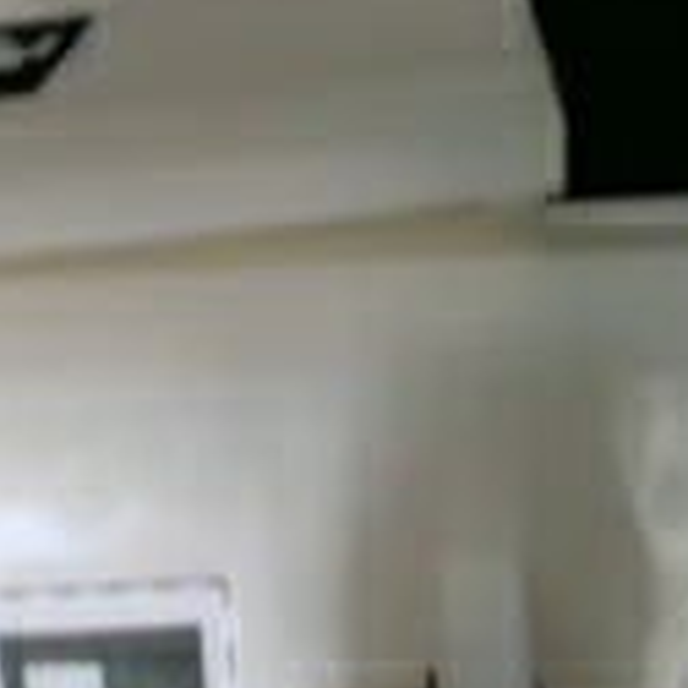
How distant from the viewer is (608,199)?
0.432 feet

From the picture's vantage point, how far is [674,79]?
0.414 ft

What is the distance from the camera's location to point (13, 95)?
7.9cm

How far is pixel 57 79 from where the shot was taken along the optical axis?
81 millimetres

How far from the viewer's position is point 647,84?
0.13 meters

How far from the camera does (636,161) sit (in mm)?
130

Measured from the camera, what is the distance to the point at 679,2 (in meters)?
0.12

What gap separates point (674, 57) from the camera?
125mm
